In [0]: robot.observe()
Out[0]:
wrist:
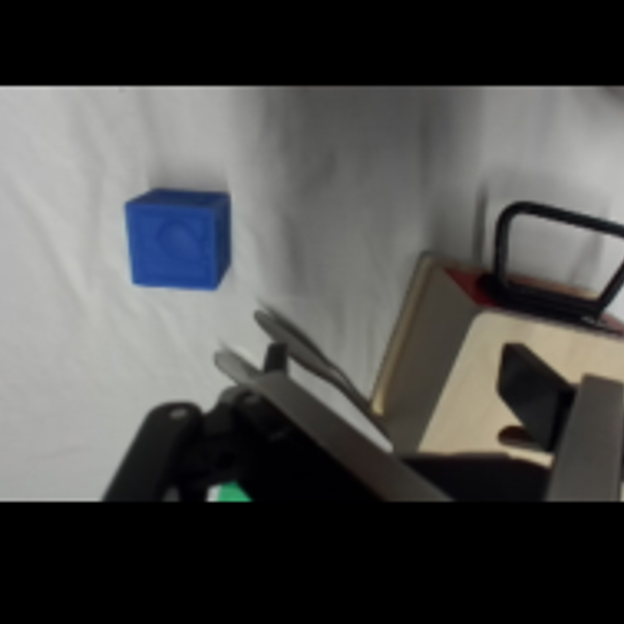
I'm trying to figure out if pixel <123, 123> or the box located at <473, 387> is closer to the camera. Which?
Comparing how far pixel <123, 123> and the box located at <473, 387> are from the camera, the nearer is the box located at <473, 387>.
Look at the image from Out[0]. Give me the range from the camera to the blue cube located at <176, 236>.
Measured from the camera, the blue cube located at <176, 236> is 24.8cm away.
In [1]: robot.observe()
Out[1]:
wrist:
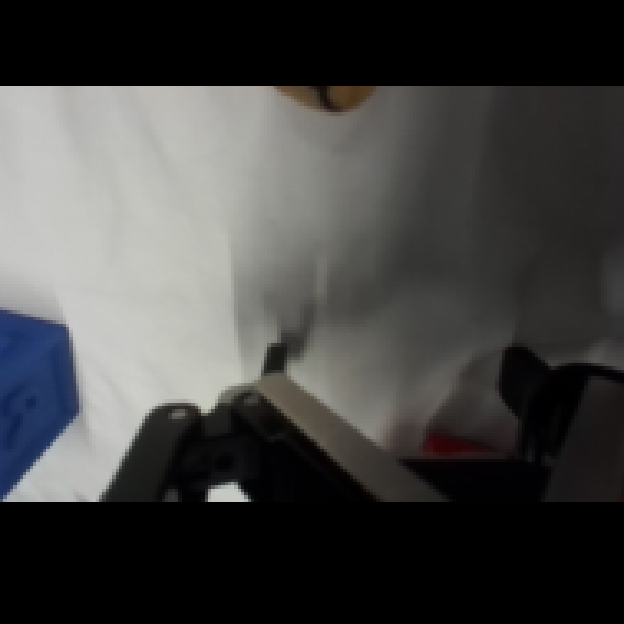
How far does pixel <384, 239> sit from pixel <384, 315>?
The 3D distance between pixel <384, 315> and pixel <384, 239> comes to 2.8cm.
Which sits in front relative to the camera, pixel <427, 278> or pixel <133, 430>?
Between pixel <427, 278> and pixel <133, 430>, the one closer to the camera is pixel <427, 278>.
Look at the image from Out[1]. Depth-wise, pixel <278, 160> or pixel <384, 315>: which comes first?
Looking at pixel <278, 160> and pixel <384, 315>, the camera sits closer to pixel <278, 160>.
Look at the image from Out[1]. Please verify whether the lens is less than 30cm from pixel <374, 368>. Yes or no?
yes
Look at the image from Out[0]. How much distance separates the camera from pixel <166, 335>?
Pixel <166, 335> is at a depth of 33.1cm.
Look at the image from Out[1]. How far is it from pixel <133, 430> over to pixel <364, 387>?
Between pixel <133, 430> and pixel <364, 387>, the distance is 11.6cm.
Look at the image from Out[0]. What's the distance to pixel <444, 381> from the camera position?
Along the camera's viewing axis, pixel <444, 381> is 22.9cm out.
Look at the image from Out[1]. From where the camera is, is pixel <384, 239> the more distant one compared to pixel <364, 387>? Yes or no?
no
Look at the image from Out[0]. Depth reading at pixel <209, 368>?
From the look of it, pixel <209, 368> is 34.4cm from the camera.
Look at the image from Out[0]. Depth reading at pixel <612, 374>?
The distance between the lens and pixel <612, 374> is 22.1cm.
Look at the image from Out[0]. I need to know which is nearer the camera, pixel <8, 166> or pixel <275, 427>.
Depth-wise, of pixel <8, 166> and pixel <275, 427>, the nearer is pixel <275, 427>.
